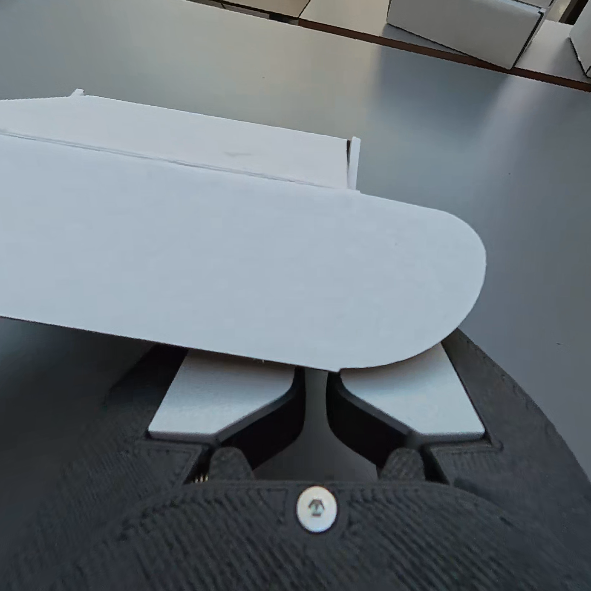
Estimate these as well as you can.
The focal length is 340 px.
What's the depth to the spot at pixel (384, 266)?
Somewhere near 80 mm.

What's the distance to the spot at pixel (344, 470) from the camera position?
Somewhere near 154 mm.

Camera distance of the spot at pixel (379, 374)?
Approximately 76 mm.

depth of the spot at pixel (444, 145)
I'd estimate 268 mm.

